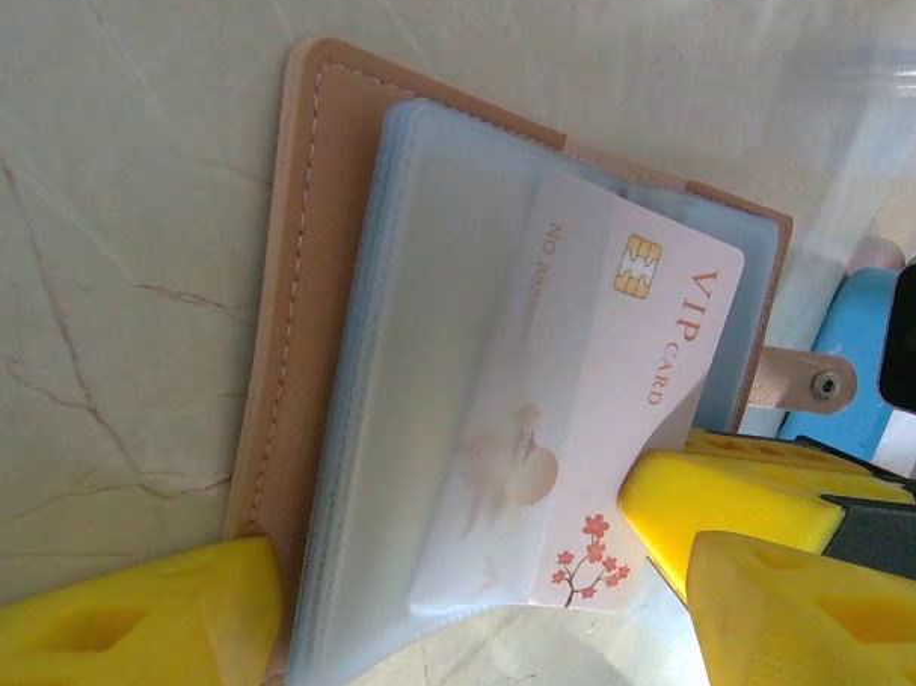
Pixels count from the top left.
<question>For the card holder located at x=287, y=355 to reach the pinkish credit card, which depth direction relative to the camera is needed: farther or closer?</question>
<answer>farther</answer>
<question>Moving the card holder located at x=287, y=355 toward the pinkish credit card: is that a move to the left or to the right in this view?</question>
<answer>right</answer>
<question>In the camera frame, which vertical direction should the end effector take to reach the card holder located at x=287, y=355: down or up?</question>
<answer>up</answer>
